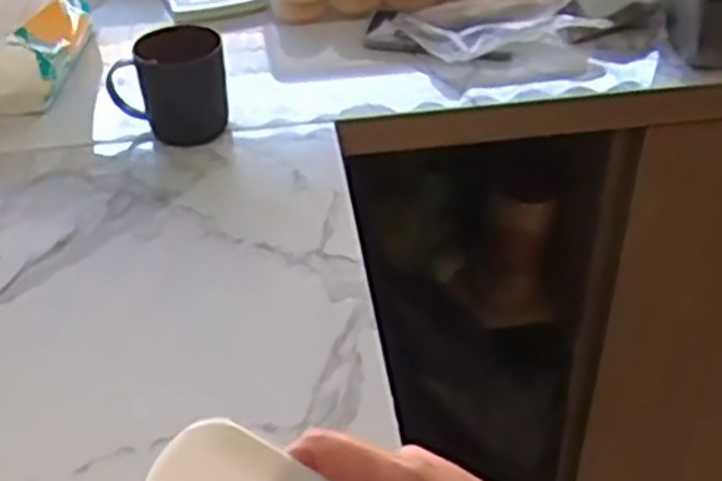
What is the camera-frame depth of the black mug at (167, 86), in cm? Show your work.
Edges: (105, 86), (227, 86)
Actual size across the view ≈ 12.3 cm
Size in pixels = 227 - 105 = 122 px
Focal length ≈ 870 px
Depth = focal length * actual size / size in pixels = 870 * 12.3 / 122 = 87.7 cm
